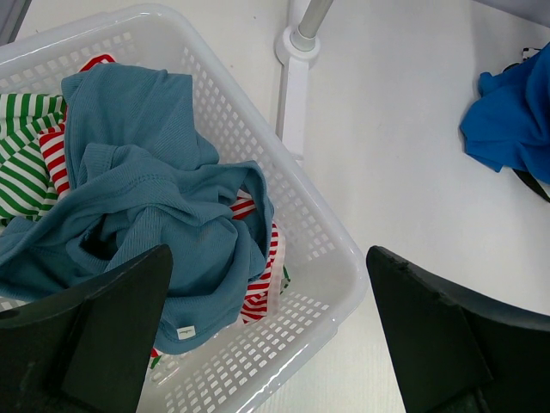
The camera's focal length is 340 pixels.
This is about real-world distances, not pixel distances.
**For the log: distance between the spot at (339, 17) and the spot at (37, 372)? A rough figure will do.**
Approximately 57 centimeters.

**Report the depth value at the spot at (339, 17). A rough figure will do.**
Approximately 51 centimeters.

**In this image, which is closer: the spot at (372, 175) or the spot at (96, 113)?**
The spot at (96, 113).

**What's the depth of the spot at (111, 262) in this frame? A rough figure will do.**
Approximately 19 centimeters.

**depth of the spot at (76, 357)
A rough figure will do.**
Approximately 8 centimeters.

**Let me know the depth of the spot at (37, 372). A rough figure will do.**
Approximately 6 centimeters.

